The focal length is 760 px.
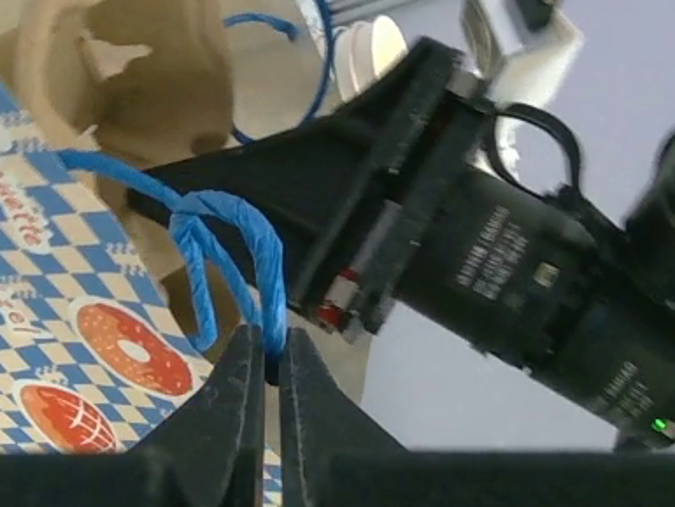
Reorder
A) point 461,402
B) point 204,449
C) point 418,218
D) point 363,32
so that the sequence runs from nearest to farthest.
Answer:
point 204,449 → point 418,218 → point 363,32 → point 461,402

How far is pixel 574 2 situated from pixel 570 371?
802mm

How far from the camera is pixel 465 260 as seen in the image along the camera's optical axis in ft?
0.835

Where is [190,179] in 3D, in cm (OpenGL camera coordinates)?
(-5.3, 2.6, -26.6)

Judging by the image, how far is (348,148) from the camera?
0.257 metres

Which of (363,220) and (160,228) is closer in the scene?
(363,220)

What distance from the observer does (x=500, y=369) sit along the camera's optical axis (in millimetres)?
937

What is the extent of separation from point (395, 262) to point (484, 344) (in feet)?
0.154

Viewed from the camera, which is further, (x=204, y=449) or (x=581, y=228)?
(x=581, y=228)

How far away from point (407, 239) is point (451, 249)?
1.8 cm

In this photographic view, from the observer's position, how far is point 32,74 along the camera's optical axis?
212 millimetres

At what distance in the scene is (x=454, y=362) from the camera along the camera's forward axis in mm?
963

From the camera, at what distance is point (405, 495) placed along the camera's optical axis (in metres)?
0.033

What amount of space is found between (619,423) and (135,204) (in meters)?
0.182

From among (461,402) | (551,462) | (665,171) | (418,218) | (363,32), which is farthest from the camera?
(461,402)

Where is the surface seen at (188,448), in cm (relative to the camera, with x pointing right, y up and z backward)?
(-1.7, -2.1, -8.3)

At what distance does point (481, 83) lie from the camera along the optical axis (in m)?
0.249

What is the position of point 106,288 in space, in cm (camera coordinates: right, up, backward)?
(-7.4, -1.1, -23.6)

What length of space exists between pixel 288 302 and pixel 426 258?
0.162ft

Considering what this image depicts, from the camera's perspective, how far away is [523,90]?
29.6 centimetres

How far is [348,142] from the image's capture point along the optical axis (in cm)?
25.7

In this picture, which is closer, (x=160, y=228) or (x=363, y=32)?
(x=160, y=228)

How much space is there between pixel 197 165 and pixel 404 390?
0.761 meters
